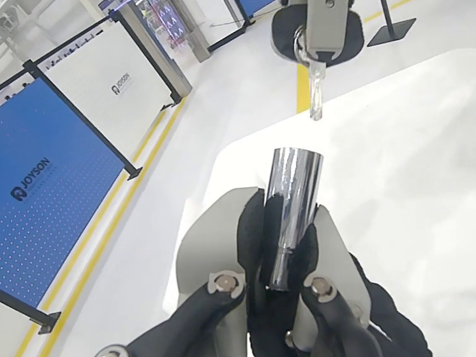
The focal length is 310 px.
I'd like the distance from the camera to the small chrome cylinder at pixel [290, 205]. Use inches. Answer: about 4.3 in
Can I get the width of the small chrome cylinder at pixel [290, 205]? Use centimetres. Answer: about 1.7 cm
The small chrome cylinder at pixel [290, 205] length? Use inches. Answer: about 2.0 in
